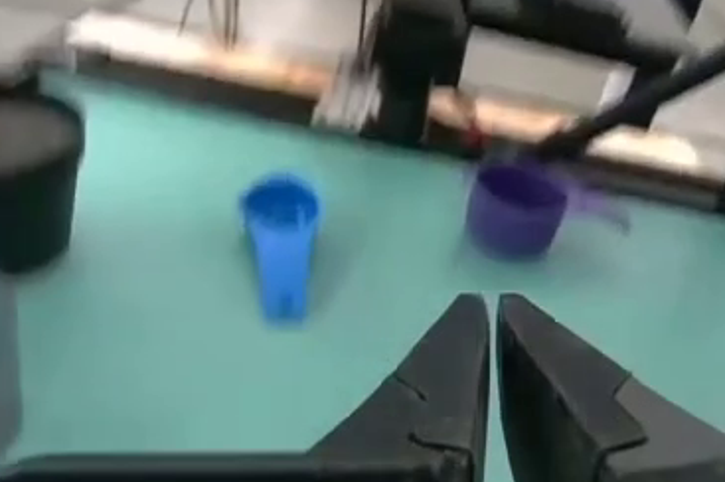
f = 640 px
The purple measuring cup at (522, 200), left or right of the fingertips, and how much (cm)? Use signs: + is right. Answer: 6.3
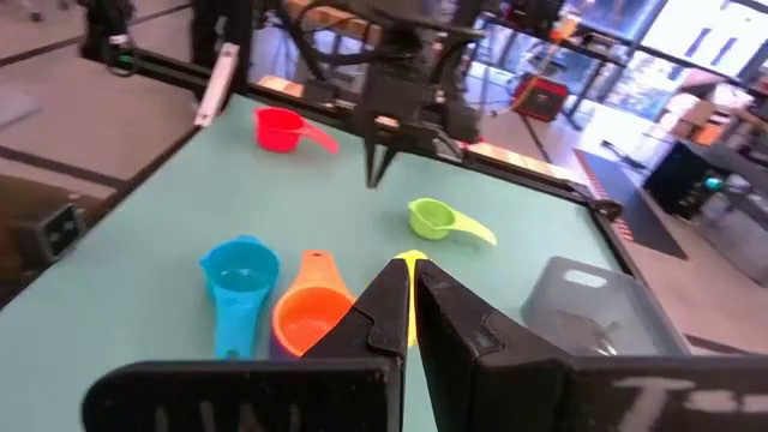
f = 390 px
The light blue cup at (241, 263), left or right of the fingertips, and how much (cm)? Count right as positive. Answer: -15.8
